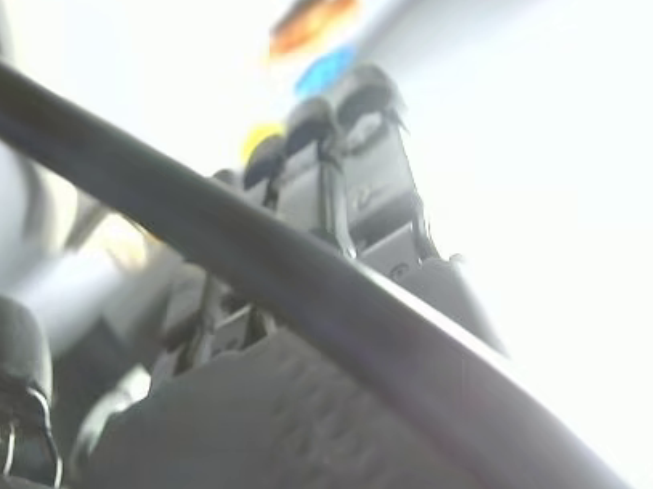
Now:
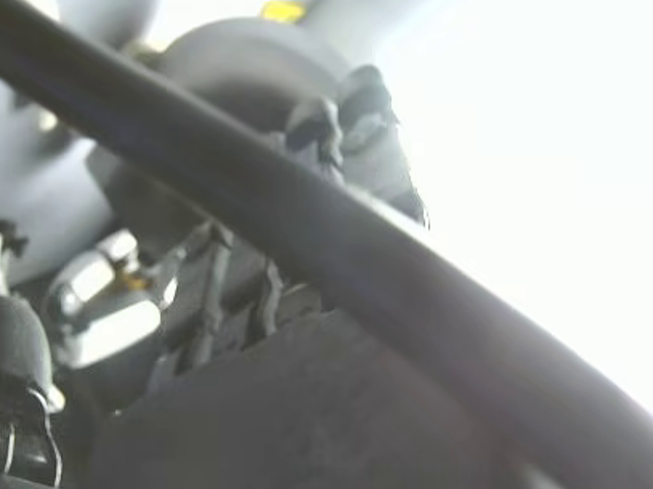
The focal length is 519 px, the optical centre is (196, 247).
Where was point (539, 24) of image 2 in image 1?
[503, 138]
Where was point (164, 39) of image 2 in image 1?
hidden
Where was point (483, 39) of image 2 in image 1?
[453, 150]
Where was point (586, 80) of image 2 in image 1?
[550, 185]
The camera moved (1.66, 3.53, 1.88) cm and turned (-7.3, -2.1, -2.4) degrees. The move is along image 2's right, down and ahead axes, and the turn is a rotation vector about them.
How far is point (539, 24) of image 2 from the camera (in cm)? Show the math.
In image 1: (503, 138)
Lens distortion: small
Without the rotation = (503, 138) rotated by (7.3, 2.1, 2.4) degrees = (547, 78)
Disparity in y = 78 − 24 = 54 px
Pixels from centre = 78 − 247 = -169 px
Depth = (focal length × move down − pixels from centre × move ahead) ÷ disparity = (519 × 3.53 − (-169) × 1.88) ÷ 54 = (1832.07 − (-317.72)) ÷ 54 = 2149.79 ÷ 54 = 39.8 cm
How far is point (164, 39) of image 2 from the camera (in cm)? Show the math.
In image 1: hidden, so can't triangulate
Depth by eye ≈ 40.1 cm
